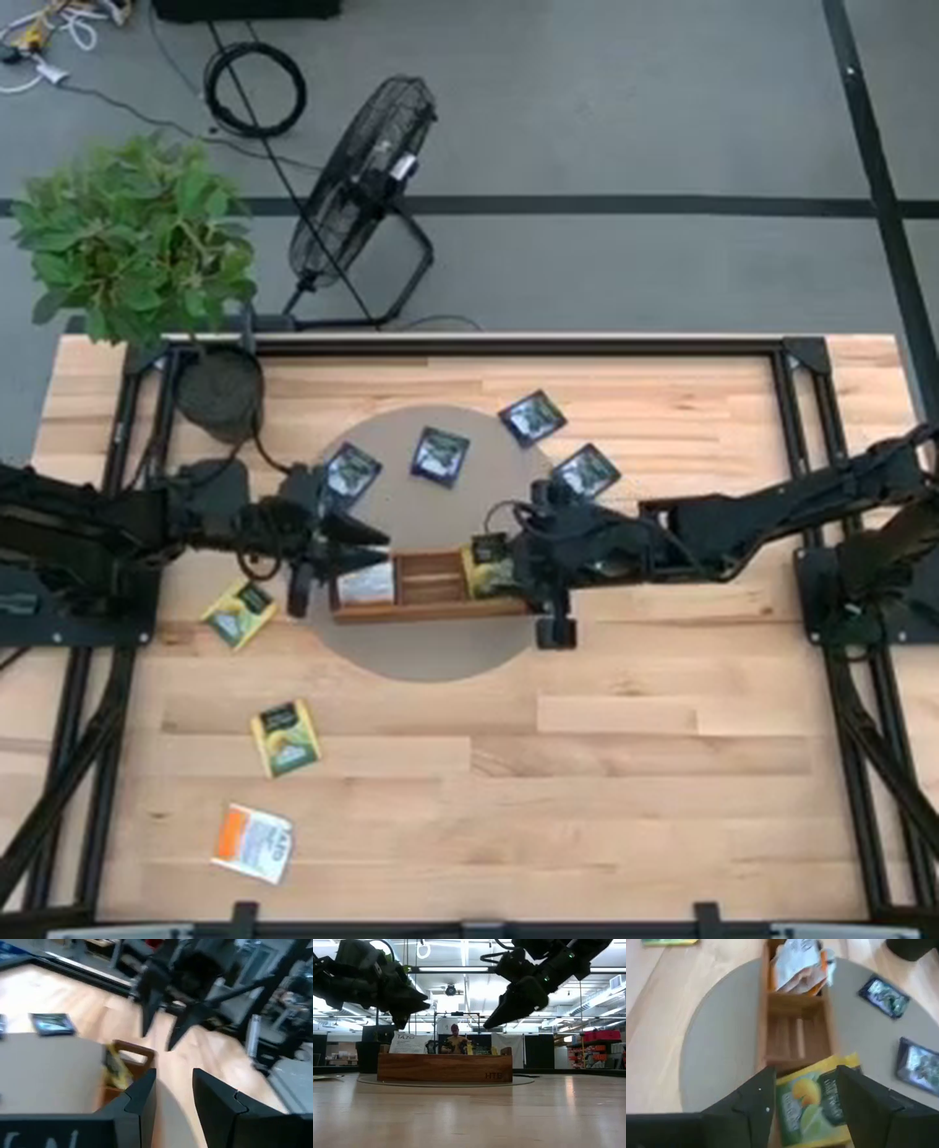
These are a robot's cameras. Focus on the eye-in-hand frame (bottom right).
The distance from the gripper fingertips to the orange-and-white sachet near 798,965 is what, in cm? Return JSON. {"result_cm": 13.1}
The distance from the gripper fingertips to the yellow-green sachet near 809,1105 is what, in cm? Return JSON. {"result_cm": 7.0}
